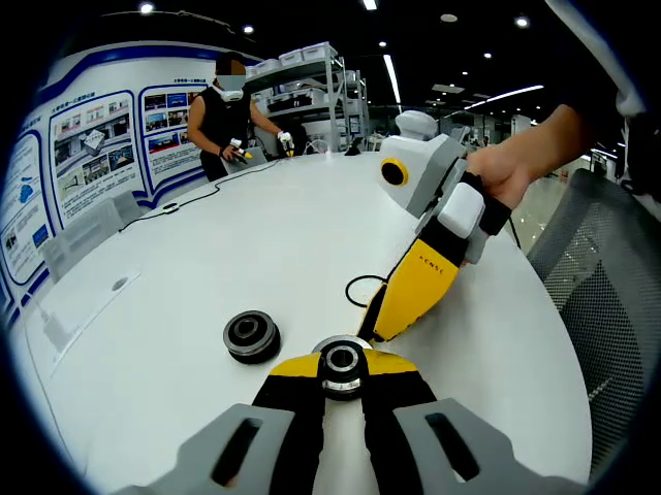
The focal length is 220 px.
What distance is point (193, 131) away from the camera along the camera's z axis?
0.942 metres

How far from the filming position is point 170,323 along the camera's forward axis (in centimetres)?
16.9

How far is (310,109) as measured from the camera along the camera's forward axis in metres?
1.872

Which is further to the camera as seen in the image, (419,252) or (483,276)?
(483,276)

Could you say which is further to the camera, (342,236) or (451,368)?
(342,236)

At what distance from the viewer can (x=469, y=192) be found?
0.349 feet

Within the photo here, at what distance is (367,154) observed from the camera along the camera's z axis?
4.070ft

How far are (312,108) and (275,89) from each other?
1.688 metres

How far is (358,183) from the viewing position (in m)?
0.567

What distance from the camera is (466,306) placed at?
0.167m

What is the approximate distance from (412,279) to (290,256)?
181 millimetres

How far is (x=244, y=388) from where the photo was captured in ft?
0.392

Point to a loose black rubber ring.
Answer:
(356,292)

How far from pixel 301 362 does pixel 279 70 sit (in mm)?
2542

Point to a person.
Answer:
(228, 108)

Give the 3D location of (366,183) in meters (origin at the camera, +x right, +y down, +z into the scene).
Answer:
(0.076, -0.186, 0.561)

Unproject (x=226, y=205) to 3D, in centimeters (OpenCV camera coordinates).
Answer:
(-29.3, -12.4, 51.7)

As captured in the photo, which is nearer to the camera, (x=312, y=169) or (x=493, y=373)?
(x=493, y=373)

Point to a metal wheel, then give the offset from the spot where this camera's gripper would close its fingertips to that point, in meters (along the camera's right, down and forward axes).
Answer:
[341,365], offset (-0.001, 0.010, 0.004)

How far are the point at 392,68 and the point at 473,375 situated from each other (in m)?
5.413
